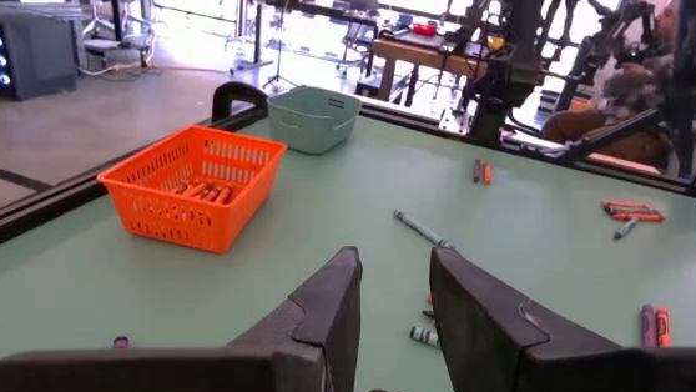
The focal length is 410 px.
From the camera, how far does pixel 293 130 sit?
559 mm

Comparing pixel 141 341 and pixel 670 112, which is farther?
pixel 670 112

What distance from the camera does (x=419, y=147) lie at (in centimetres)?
67.8

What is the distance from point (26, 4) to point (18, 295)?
11.114 feet

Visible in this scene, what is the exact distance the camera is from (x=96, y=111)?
2.523 meters

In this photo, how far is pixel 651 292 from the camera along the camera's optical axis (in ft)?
1.356

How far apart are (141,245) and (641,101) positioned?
554 mm

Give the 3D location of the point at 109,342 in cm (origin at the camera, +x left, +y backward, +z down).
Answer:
(14.5, -24.6, 8.9)

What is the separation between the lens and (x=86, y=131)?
224.7 centimetres

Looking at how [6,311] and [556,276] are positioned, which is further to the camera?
[556,276]

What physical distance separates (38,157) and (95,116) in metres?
0.633

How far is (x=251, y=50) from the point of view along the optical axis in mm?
3911

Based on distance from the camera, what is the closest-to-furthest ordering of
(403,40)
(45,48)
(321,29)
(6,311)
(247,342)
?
(247,342)
(6,311)
(403,40)
(45,48)
(321,29)

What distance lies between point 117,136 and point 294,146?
2096 millimetres

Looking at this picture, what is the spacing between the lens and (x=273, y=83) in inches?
139.24

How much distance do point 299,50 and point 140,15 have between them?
5.097ft

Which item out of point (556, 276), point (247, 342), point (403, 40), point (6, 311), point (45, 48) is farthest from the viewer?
point (45, 48)

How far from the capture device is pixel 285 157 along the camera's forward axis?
55.3 cm

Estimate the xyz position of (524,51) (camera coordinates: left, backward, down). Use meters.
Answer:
(-0.291, -0.655, -0.237)

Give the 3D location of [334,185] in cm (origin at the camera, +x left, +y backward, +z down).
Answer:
(1.6, -50.6, -1.3)

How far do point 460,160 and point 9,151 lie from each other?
2.192 metres

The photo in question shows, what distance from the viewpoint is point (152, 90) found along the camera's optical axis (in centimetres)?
307.5
